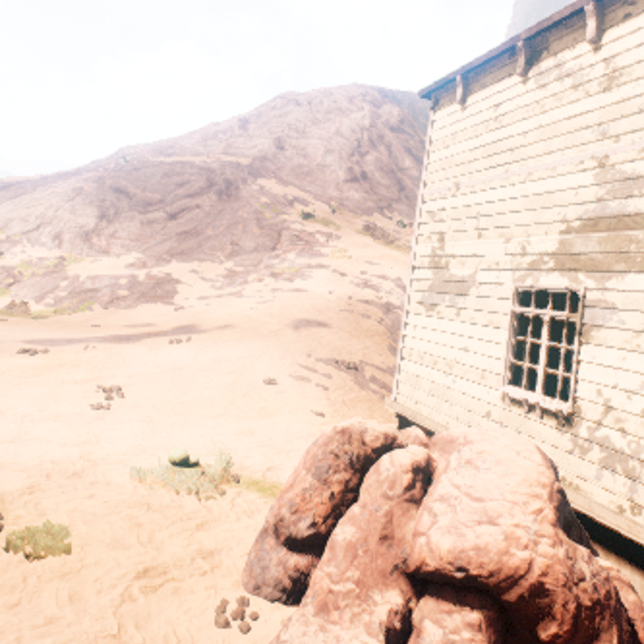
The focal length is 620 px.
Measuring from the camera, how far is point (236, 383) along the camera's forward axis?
51.3ft

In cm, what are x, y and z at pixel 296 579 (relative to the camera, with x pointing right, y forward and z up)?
(-26, 612, -224)

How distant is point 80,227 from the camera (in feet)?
119

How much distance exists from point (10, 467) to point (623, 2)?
972cm

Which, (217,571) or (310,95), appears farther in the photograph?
(310,95)

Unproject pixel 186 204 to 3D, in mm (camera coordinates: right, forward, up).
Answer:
(-8334, 36696, 7325)

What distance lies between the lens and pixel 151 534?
23.0 feet

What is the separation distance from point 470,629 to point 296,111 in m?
52.1

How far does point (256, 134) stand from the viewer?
166 feet

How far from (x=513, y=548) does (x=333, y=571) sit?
1.47 meters

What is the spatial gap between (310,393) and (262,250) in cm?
1581

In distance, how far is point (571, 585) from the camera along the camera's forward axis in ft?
16.9

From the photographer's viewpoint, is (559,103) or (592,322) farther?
(559,103)

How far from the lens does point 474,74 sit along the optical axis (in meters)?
10.6

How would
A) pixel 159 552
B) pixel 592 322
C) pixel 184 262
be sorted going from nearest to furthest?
pixel 159 552
pixel 592 322
pixel 184 262

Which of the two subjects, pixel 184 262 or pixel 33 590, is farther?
pixel 184 262

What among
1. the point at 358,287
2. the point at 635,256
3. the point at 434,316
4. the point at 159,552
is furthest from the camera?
the point at 358,287

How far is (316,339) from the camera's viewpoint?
1975cm

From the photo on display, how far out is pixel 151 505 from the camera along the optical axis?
7813mm

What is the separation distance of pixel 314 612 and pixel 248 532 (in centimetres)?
212

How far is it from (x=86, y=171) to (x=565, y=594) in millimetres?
52660

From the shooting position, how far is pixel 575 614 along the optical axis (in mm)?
5120

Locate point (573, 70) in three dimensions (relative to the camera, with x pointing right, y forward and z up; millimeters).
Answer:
(3421, 8219, 3456)
